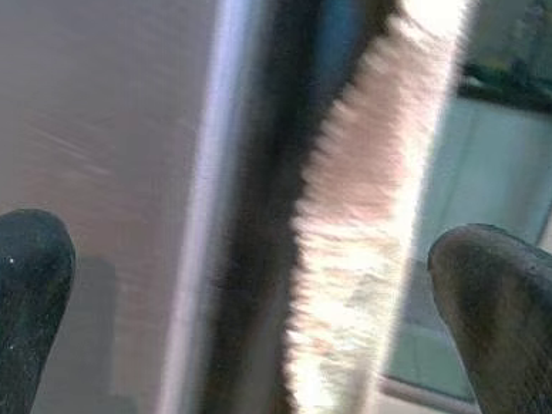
What's the distance from my viewpoint to the spot at pixel (33, 265)? Answer in m. Answer in a sentence. The scene depth at the spot at pixel (33, 265) is 0.079 meters.
Tell me which of the spot at pixel (138, 282) and the spot at pixel (505, 340) sits nearer to the lens. Answer in a sentence. From the camera's viewpoint, the closer of the spot at pixel (138, 282) and the spot at pixel (505, 340) is the spot at pixel (505, 340).
How far back from the lens is the spot at pixel (130, 117)? Answer in m. Answer in a sentence. The spot at pixel (130, 117) lies at roughly 0.117 meters from the camera.
If I'm looking through this camera, how far away is the spot at pixel (88, 133)? Answer in m. Answer in a sentence. From where the picture was taken, the spot at pixel (88, 133) is about 0.119 meters away.
what is distance of the spot at pixel (27, 241) to the camera
Answer in m. Answer in a sentence. Along the camera's viewing axis, the spot at pixel (27, 241) is 0.081 meters out.
